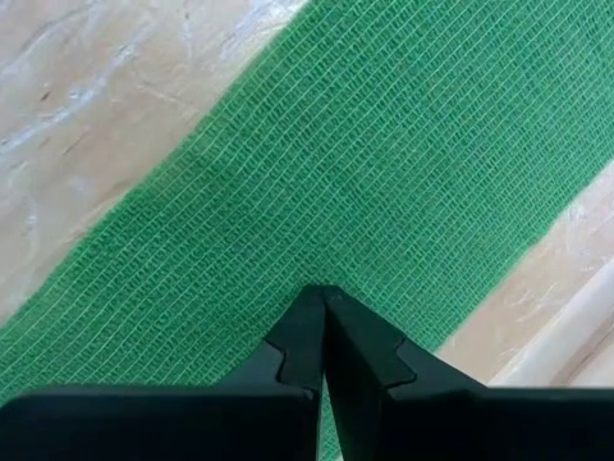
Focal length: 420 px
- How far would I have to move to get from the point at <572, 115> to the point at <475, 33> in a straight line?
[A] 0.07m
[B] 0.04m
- B
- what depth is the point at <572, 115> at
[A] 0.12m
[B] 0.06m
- A
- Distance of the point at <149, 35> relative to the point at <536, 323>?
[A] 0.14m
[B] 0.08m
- A
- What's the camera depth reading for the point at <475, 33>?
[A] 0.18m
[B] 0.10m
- B
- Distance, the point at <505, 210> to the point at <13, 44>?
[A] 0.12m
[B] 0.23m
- A
